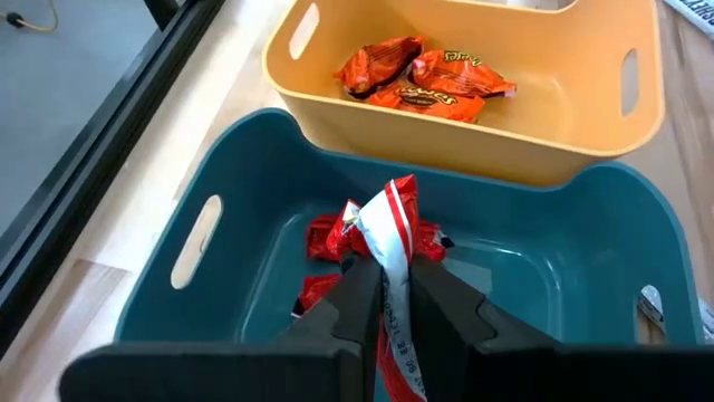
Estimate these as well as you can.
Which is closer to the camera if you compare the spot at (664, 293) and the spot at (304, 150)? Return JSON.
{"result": "spot at (664, 293)"}
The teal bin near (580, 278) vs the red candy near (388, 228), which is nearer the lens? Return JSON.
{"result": "red candy"}
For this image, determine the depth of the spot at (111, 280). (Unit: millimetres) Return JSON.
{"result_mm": 230}
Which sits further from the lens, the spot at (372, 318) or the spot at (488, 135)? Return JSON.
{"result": "spot at (488, 135)"}
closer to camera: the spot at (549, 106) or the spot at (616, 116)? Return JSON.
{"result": "spot at (616, 116)"}
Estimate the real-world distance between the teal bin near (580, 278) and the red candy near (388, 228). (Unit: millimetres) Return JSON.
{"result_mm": 146}
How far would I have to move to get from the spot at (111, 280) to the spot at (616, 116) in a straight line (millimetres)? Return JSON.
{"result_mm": 320}
